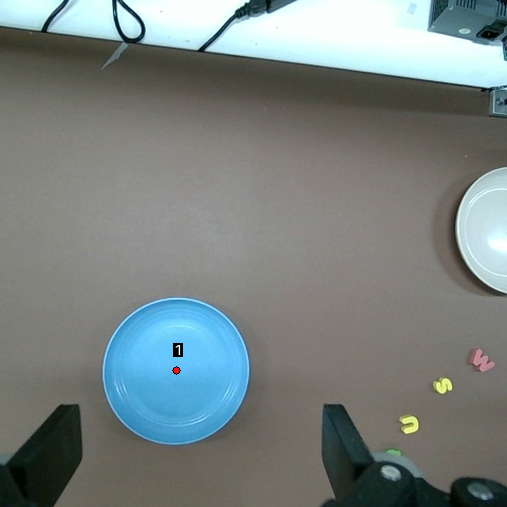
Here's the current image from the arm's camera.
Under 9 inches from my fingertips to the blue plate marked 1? No
